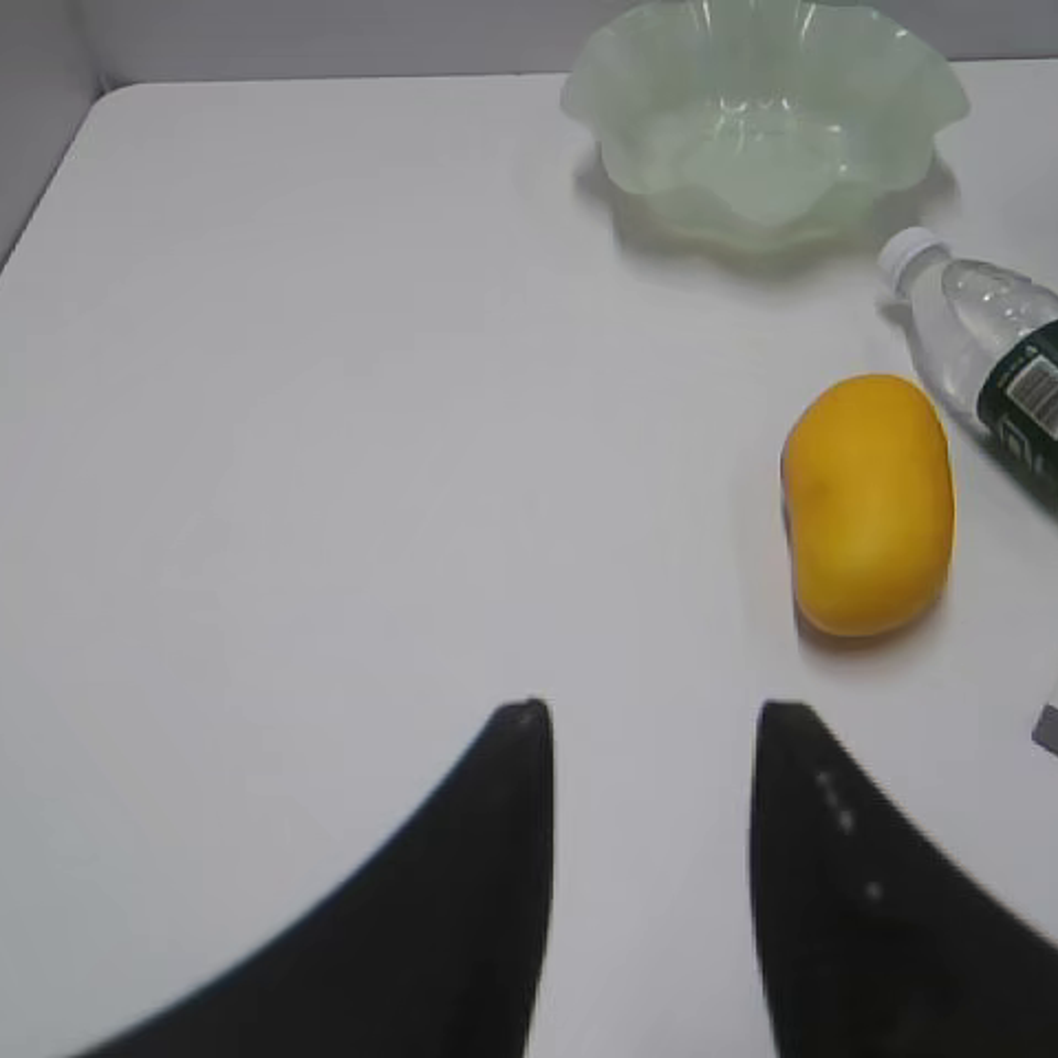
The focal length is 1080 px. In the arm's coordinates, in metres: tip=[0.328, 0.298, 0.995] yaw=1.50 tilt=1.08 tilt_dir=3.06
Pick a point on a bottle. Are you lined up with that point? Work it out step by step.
Bottle: at (1010, 358)
Going straight down, the gripper lands: below the picture
Gap right in the picture ≈ 0.157 m
Gap up in the picture ≈ 0.280 m
Picture right, in the arm's axes = (cos(yaw), sin(yaw)) = (cos(1.50), sin(1.50)) = (0.071, 0.997)
Picture up, in the arm's axes = (-sin(yaw), cos(yaw)) = (-0.997, 0.071)
Move = gap right · picture right + gap up · picture up = 0.157 · (0.071, 0.997) + 0.280 · (-0.997, 0.071) = (-0.268, 0.176) m
Target = tip + move = (0.328, 0.298) + (-0.268, 0.176) = (0.060, 0.474) m
Distance to move = √((-0.268)² + 0.176²) = 0.321 m
Lined up (within 0.02 m)? 0.321 ≥ 0.02, so no
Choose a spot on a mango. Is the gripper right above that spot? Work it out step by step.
Mango: at (869, 486)
Going straight down, the gripper lands: below the picture
Gap right in the picture ≈ 0.090 m
Gap up in the picture ≈ 0.208 m
Picture right, in the arm's axes = (cos(yaw), sin(yaw)) = (cos(1.50), sin(1.50)) = (0.071, 0.997)
Picture up, in the arm's axes = (-sin(yaw), cos(yaw)) = (-0.997, 0.071)
Move = gap right · picture right + gap up · picture up = 0.090 · (0.071, 0.997) + 0.208 · (-0.997, 0.071) = (-0.201, 0.104) m
Target = tip + move = (0.328, 0.298) + (-0.201, 0.104) = (0.127, 0.402) m
Distance to move = √((-0.201)² + 0.104²) = 0.226 m
Lined up (within 0.02 m)? 0.226 ≥ 0.02, so no
